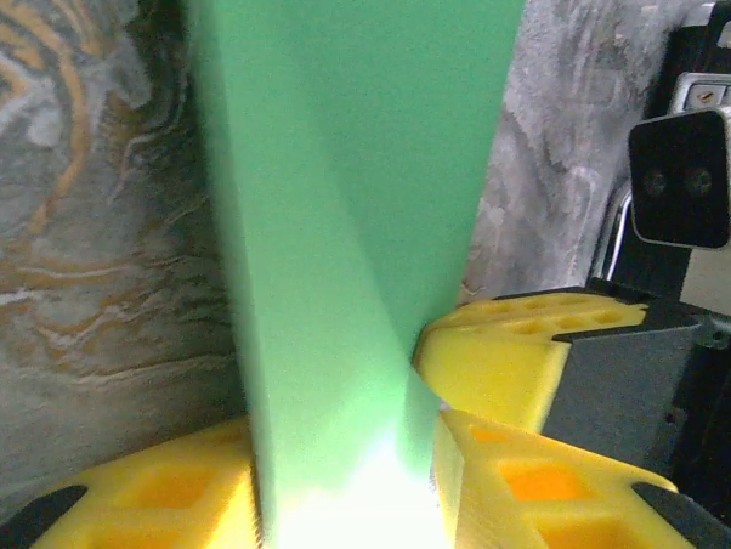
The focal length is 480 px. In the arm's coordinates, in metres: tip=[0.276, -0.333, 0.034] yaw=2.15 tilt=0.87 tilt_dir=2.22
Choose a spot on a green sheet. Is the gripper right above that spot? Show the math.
Green sheet: pixel (349, 90)
Going straight down, the gripper lands at: (295, 401)
Gap right in the image ~ 0.018 m
Gap up in the image ~ 0.062 m
Image right, in the arm's axes = (cos(yaw), sin(yaw)) = (cos(2.15), sin(2.15)) = (-0.547, 0.837)
Image up, in the arm's axes = (-sin(yaw), cos(yaw)) = (-0.837, -0.547)
Move = gap right * image right + gap up * image up = 0.018 * (-0.547, 0.837) + 0.062 * (-0.837, -0.547) = (-0.062, -0.019) m
Target = tip + move = (0.276, -0.333) + (-0.062, -0.019) = (0.214, -0.352) m
Length of the move = sqrt((-0.062)**2 + (-0.019)**2) = 0.065 m
Lined up (within 0.02 m)? 0.065 >= 0.02, so no
